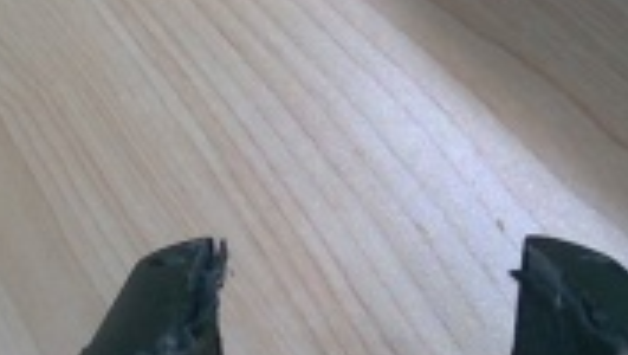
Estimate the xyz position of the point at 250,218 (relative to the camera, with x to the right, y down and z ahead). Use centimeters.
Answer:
(-1.6, 1.0, 18.8)

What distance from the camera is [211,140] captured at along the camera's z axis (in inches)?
7.93

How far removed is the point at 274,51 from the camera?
209mm

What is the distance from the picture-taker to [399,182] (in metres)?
0.182

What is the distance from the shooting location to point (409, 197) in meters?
0.179

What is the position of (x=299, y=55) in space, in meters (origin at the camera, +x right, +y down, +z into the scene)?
(-0.004, -0.031, 0.206)

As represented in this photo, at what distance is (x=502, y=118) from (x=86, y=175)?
108 millimetres

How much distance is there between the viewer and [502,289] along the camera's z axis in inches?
6.45

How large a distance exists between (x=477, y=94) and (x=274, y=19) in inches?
2.39

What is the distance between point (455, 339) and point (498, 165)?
0.138 feet

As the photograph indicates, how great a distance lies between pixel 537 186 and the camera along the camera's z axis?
17.3 centimetres

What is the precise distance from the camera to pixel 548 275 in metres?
0.093

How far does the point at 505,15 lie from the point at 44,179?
128 mm

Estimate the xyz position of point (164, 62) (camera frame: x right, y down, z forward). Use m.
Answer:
(-0.041, -0.031, 0.217)

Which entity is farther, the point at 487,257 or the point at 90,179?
the point at 90,179

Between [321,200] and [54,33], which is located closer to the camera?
[321,200]

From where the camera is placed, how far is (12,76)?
0.231 m

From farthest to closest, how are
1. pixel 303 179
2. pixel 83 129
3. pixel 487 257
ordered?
pixel 83 129 > pixel 303 179 > pixel 487 257

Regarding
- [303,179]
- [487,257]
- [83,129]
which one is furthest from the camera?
[83,129]

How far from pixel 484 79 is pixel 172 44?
8.7cm

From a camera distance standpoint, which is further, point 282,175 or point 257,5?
point 257,5

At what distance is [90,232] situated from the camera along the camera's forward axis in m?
0.199

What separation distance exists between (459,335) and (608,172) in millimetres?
49
